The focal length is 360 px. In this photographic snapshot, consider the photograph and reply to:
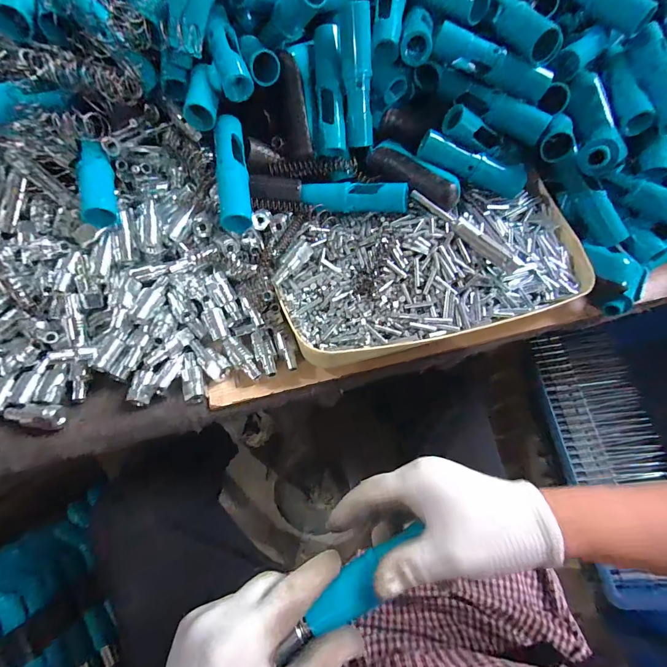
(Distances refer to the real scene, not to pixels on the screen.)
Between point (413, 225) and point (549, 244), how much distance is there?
163mm

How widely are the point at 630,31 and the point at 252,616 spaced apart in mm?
663

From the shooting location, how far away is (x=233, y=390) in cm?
36.7

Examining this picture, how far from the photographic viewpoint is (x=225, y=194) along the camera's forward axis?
354mm

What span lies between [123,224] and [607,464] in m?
0.734

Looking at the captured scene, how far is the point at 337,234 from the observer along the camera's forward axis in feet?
1.299

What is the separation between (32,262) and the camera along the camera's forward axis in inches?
15.14

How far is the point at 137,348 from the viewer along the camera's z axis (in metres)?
0.357

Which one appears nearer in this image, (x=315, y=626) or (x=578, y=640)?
(x=315, y=626)

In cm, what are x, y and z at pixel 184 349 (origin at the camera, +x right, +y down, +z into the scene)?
(-15.7, 1.7, 37.9)

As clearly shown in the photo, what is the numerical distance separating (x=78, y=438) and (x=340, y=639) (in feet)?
0.956

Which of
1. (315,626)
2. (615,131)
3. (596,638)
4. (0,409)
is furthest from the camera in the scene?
(596,638)

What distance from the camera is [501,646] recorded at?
360mm

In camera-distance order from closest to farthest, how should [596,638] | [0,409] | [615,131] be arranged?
[0,409] → [615,131] → [596,638]

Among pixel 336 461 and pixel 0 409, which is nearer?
pixel 0 409

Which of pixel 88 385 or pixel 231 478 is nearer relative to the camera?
pixel 88 385

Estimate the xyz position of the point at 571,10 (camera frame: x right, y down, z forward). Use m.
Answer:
(0.287, -0.390, 0.433)

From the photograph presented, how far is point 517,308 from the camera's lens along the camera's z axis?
0.371m

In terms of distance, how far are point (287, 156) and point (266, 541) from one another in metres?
0.866

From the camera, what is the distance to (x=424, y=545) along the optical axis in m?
0.227

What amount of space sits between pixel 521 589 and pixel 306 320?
15.10 inches

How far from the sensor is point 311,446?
38.14 inches

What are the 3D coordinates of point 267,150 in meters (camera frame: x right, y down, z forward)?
(-0.073, -0.202, 0.398)
